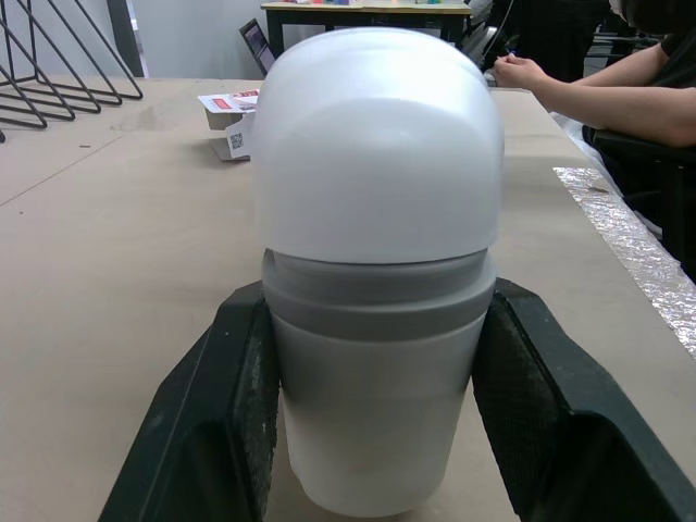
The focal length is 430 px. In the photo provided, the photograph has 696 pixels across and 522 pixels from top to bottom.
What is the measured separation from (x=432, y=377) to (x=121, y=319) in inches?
5.75

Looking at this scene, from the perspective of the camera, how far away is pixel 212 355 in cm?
6.6

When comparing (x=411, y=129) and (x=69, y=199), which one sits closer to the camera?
(x=411, y=129)

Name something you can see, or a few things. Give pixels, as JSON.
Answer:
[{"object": "grey band", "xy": [375, 297]}]

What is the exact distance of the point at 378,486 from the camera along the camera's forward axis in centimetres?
9.1

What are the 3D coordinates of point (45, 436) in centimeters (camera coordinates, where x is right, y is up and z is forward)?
(-9.4, -5.4, 13.0)

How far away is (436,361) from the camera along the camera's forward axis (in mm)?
73

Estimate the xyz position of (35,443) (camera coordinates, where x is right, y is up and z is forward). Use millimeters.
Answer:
(-96, -55, 128)

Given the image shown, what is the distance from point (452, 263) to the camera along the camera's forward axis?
6.6 centimetres

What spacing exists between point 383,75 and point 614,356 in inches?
5.96

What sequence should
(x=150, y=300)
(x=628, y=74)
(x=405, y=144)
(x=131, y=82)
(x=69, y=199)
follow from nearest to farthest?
1. (x=405, y=144)
2. (x=150, y=300)
3. (x=69, y=199)
4. (x=131, y=82)
5. (x=628, y=74)

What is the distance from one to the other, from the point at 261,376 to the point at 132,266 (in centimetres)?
16.2

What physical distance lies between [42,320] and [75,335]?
20mm

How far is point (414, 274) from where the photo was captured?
0.064m

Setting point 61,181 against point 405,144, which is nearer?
point 405,144

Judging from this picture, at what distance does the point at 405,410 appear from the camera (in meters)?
0.078

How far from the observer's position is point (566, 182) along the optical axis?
29.9 cm

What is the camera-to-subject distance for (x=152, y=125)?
1.283ft
